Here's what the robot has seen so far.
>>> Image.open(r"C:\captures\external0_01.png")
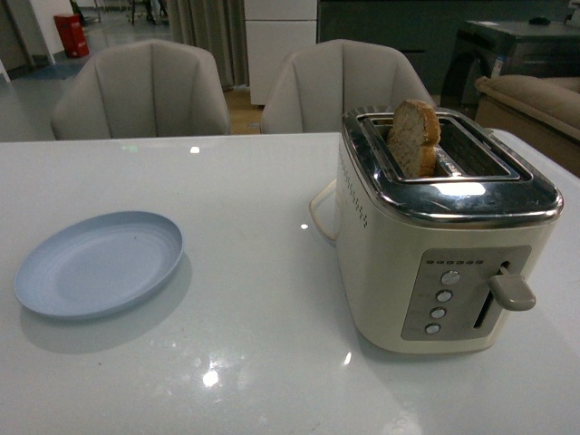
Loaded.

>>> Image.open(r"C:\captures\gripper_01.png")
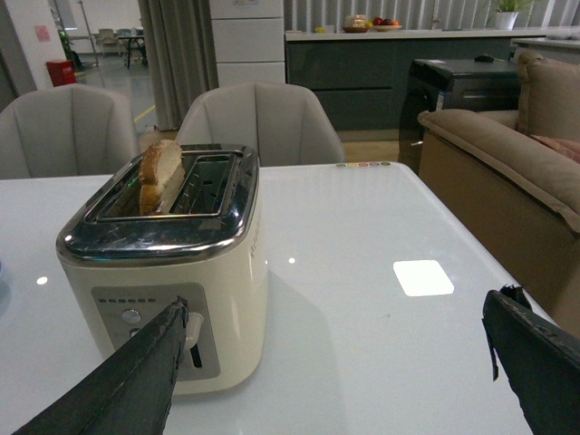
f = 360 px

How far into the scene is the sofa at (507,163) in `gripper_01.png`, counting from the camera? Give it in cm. 117.0 centimetres
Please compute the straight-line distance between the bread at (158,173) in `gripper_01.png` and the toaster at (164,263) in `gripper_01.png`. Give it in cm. 11.1 centimetres
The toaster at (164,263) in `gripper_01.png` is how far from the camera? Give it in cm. 25.1 centimetres
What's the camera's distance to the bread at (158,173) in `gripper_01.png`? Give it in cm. 32.8 centimetres
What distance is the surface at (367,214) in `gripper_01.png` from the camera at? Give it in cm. 68.3 centimetres
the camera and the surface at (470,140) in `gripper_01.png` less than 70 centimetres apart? no
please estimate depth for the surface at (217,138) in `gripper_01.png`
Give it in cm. 102.9 centimetres
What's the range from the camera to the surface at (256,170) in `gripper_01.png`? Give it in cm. 38.7 centimetres
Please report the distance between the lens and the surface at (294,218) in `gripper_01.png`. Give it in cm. 66.9 centimetres
